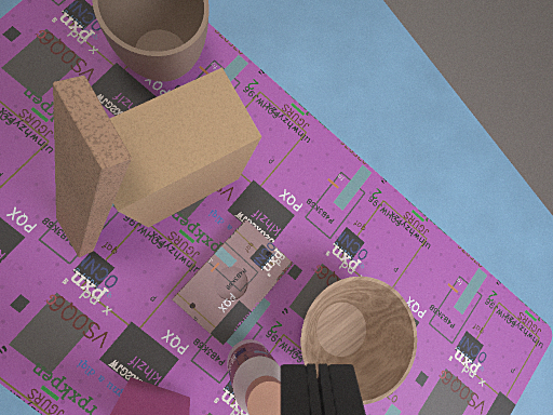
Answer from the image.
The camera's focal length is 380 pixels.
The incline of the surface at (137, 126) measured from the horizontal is 0°.
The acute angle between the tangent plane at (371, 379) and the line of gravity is 28°.
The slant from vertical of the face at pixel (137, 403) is 0°.
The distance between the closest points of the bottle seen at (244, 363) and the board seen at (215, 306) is 1.1 cm.
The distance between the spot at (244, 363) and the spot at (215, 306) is 7.1 cm.
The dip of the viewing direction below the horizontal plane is 77°.
